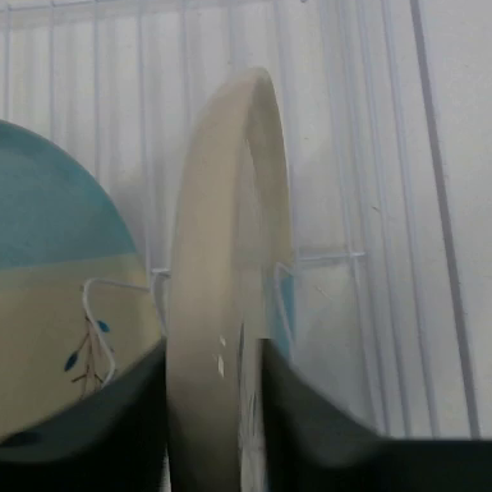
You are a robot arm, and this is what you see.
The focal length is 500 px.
Query: Left or right of the claw is the dish rack at [340, 122]? Tell me briefly.
Result: Right, that's it.
Query: How far forward along the tool axis does the dish rack at [340, 122] sit relative to the gripper's fingertips? Tell me briefly.
Result: 21.4 centimetres more.
Query: How far to the left or right of where the gripper is pointing is the held plate at [228, 211]? Tell me briefly.
Result: 0.4 centimetres to the right.
